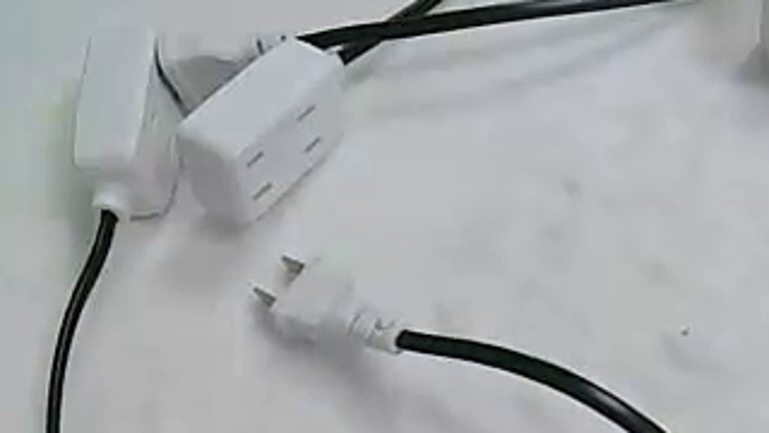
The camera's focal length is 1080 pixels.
Could you tell me the width of the white outlet block? Answer: I'd say 3.2 centimeters.
How long is the white outlet block? Answer: Looks like 5.4 centimeters.
What's the depth to the white outlet block? Answer: Somewhere near 29.3 centimeters.
how far is it the white outlet block at pixel (263, 126) to the loose two-prong plug at pixel (311, 292) Answer: 4.8 centimeters or so.
